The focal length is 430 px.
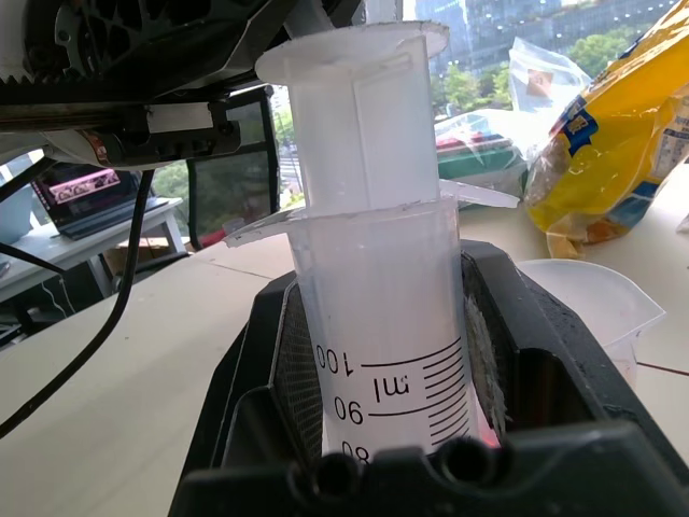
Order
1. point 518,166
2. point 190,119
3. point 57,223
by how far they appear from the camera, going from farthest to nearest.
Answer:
1. point 57,223
2. point 518,166
3. point 190,119

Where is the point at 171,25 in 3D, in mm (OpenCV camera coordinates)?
(-31, -43, 78)

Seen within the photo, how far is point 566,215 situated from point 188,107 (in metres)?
0.351

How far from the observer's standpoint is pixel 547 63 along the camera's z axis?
425 millimetres

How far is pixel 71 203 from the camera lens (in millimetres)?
1121

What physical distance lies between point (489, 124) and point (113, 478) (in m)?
0.465

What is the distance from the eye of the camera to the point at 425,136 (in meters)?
0.078

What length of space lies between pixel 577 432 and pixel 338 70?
0.064 m

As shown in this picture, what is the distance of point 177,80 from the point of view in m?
0.094

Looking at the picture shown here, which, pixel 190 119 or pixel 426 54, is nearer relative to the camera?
pixel 426 54

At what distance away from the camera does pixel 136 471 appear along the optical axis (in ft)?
0.846

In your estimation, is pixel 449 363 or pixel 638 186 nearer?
pixel 449 363

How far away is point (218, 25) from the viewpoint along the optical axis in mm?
73

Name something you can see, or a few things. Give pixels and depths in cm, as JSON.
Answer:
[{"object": "white plunger", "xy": [360, 117], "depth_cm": 7.3}]

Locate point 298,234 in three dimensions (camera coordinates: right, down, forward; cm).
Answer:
(-0.8, -0.4, 8.1)

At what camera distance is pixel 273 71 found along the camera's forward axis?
7.6 centimetres

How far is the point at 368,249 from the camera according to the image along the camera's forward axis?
75 millimetres
